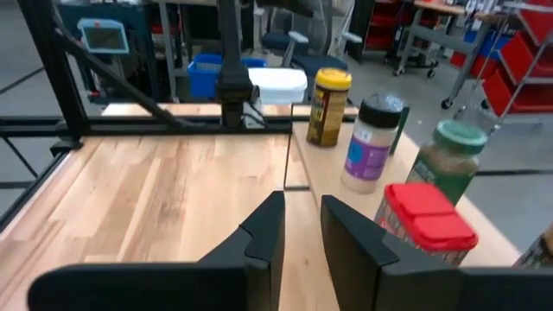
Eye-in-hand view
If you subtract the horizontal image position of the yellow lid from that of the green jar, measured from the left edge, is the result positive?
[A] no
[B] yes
B
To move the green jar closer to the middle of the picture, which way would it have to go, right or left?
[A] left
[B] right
A
